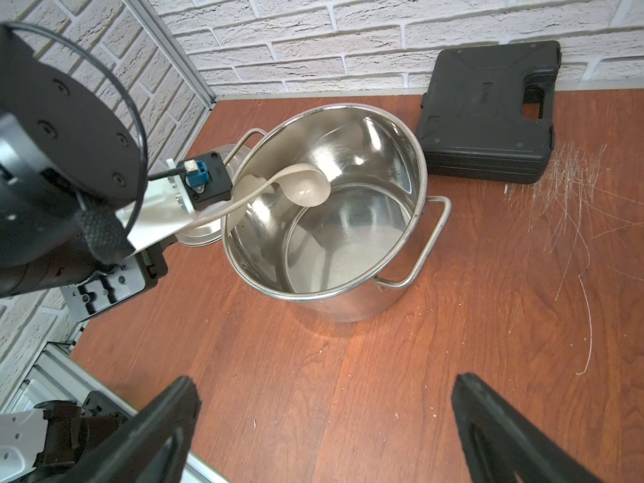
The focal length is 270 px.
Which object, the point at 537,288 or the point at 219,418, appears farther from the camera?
the point at 219,418

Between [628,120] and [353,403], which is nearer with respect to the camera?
[353,403]

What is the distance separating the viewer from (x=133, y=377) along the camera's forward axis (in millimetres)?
502

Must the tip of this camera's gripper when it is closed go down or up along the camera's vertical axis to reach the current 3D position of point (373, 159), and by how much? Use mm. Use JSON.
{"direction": "up", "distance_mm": 170}

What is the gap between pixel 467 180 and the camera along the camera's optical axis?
44.4 centimetres

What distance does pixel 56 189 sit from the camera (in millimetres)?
118

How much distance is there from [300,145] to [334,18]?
10.94 inches

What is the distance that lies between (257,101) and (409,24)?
419 mm

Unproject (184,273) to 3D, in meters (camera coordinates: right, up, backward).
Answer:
(-0.284, -0.060, -0.569)

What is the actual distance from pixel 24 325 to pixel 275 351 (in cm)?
59.4

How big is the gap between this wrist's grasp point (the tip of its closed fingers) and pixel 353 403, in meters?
0.32

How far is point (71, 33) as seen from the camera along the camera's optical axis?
1.855 feet

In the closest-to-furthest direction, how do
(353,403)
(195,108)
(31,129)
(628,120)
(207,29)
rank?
(31,129), (353,403), (628,120), (207,29), (195,108)

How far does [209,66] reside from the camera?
749mm

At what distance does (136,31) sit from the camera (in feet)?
2.18

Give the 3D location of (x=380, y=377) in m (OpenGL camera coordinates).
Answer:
(0.081, -0.174, -0.375)

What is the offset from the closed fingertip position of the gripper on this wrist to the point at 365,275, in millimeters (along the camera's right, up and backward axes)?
(40, 18, -173)

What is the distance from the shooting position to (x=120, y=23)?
633 mm

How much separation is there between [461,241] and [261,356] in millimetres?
358

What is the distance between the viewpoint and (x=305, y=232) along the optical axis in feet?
1.66

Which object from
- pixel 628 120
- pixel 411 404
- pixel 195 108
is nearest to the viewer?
pixel 411 404

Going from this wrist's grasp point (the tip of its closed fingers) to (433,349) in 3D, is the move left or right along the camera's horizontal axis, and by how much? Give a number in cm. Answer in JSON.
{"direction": "right", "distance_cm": 14.9}

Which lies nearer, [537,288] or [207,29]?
[537,288]

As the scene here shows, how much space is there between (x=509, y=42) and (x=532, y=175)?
0.776 feet

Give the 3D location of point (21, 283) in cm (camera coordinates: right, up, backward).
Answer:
(-19.5, -2.6, -18.0)

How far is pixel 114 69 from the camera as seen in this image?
64.2cm

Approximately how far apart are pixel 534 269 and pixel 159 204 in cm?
44.6
